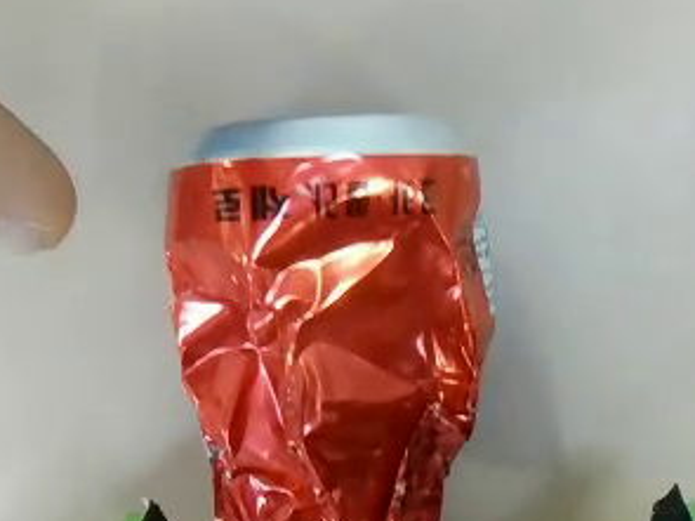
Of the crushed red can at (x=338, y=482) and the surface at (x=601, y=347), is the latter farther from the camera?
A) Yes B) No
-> A)
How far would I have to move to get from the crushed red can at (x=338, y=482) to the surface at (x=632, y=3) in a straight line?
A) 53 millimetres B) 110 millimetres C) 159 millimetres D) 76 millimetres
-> B)
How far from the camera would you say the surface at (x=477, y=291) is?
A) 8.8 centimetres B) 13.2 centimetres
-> B)
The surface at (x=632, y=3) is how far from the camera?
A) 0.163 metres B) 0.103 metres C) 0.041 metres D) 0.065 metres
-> A)
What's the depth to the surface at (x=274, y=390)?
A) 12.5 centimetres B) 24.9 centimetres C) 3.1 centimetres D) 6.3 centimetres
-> A)
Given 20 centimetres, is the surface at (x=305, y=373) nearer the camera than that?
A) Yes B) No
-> A)
